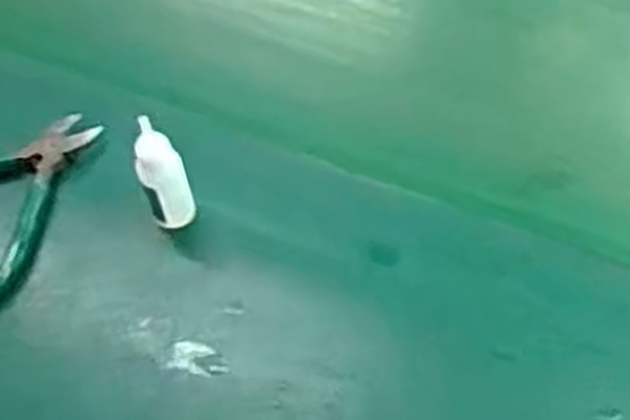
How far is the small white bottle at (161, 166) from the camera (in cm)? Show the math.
Edge pixels: (138, 117), (184, 229)
True size ≈ 6.0 cm
Size in pixels = sqrt((184 - 138)^2 + (229 - 117)^2) = 121 px
Focal length ≈ 940 px
Distance from the camera = focal length * true size / size in pixels = 940 * 6.0 / 121 = 46.6 cm
